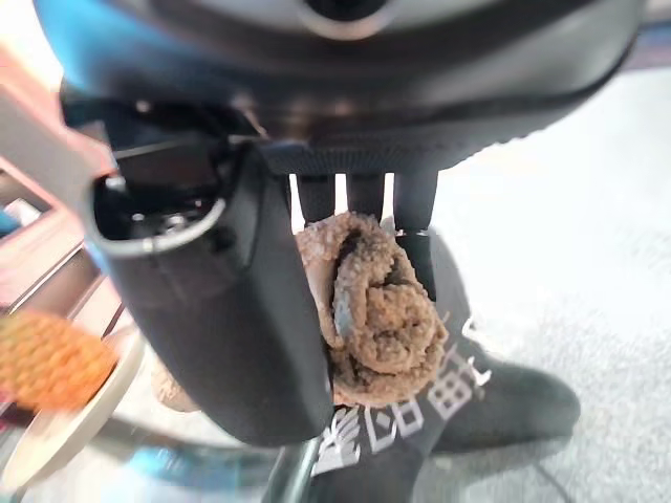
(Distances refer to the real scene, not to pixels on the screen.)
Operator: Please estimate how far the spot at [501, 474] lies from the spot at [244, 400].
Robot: 9.1 cm.
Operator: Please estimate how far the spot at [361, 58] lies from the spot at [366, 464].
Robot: 13.6 cm.
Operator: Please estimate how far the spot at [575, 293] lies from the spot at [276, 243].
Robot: 13.7 cm.
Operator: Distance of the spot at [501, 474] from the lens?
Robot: 10.7 cm.
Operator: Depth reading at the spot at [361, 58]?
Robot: 4.4 cm.
